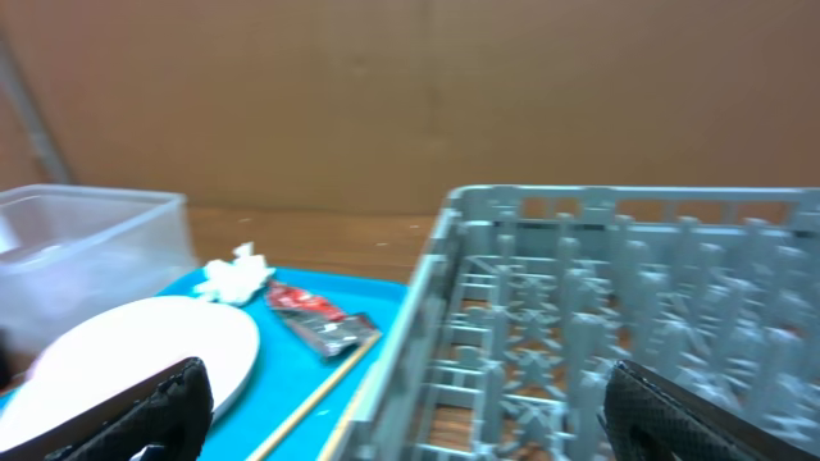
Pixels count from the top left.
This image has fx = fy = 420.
In the left-right direction, the grey dish rack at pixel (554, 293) is displaced from the claw by 145 mm right.
Along where the gripper points, the separation between its tips and the grey dish rack is 278 mm.
